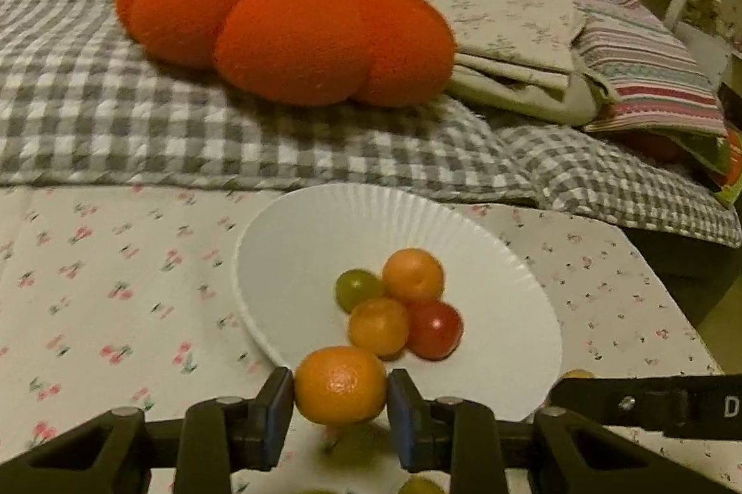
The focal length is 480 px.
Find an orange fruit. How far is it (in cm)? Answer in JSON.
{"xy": [341, 381], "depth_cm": 14.3}
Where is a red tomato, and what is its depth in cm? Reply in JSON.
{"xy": [437, 326], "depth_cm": 28.3}
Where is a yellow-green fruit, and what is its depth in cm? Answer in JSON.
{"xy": [419, 493], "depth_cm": 20.7}
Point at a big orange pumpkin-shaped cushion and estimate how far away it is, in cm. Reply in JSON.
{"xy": [288, 37], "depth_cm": 34.5}
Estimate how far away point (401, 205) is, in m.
0.366
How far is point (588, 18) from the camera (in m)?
0.618
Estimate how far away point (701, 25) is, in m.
1.156
